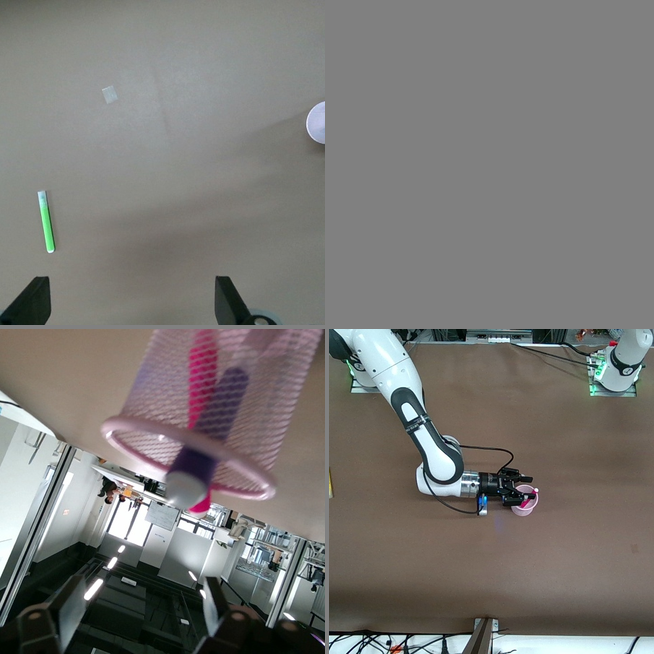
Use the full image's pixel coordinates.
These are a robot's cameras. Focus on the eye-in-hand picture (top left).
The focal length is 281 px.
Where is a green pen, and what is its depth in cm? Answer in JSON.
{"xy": [46, 221], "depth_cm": 58.3}
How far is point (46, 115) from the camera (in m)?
0.564
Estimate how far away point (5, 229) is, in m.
0.598
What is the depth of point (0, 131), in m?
0.573
